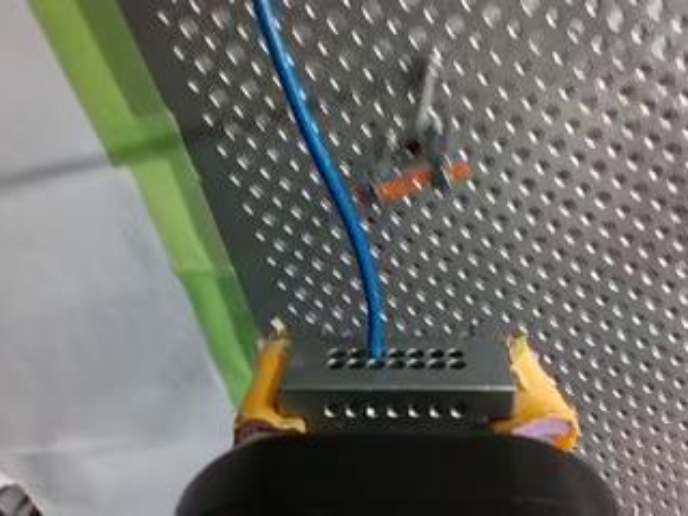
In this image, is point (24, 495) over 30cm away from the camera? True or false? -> True
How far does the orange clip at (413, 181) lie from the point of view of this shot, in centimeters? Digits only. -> 38.7
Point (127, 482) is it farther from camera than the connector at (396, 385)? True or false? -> True
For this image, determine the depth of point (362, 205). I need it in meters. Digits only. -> 0.402
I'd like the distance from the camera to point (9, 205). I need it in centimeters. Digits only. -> 44.7
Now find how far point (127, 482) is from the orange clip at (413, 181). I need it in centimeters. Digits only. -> 38.5
